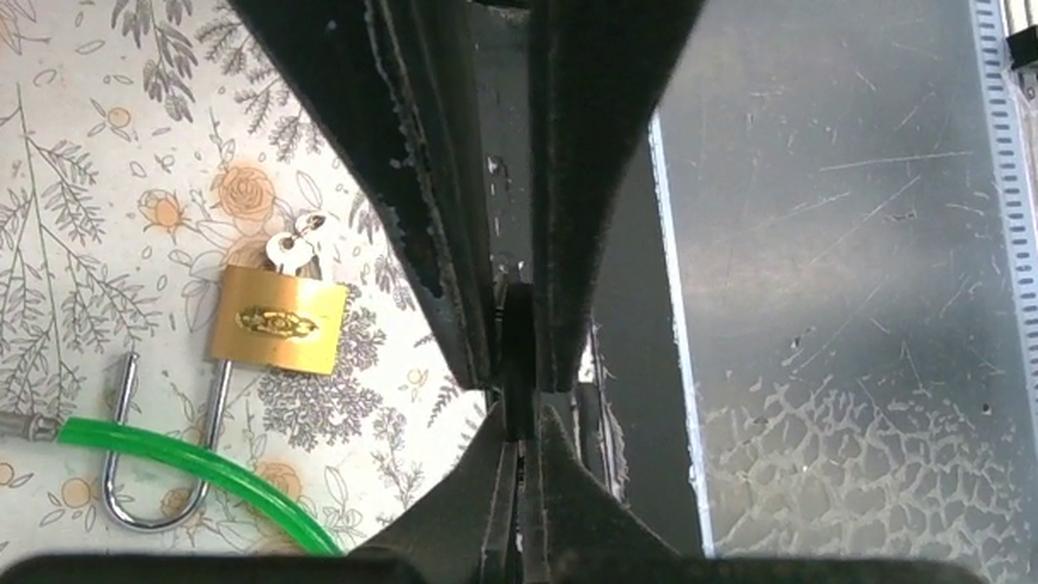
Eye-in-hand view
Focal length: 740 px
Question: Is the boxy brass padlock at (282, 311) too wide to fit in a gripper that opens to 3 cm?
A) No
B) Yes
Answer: B

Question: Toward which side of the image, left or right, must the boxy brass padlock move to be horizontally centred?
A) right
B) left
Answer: A

